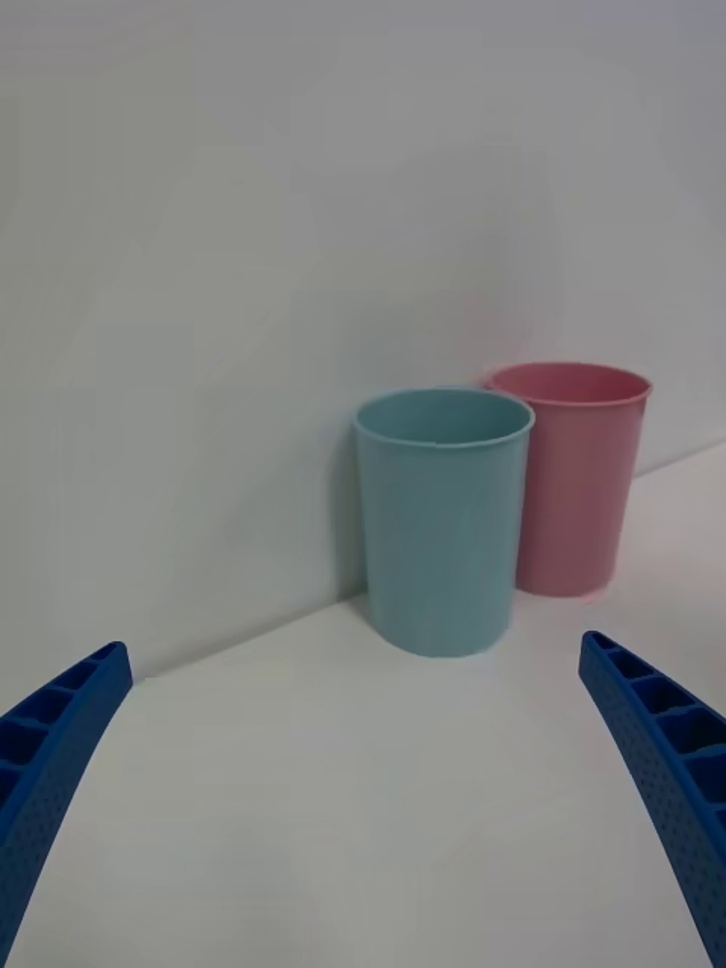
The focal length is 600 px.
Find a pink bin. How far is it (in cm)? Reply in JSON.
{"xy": [583, 442], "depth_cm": 57.5}
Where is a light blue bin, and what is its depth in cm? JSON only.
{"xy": [442, 495], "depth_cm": 50.2}
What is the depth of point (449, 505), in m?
0.51
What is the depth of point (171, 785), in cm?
46.4
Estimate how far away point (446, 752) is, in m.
0.48
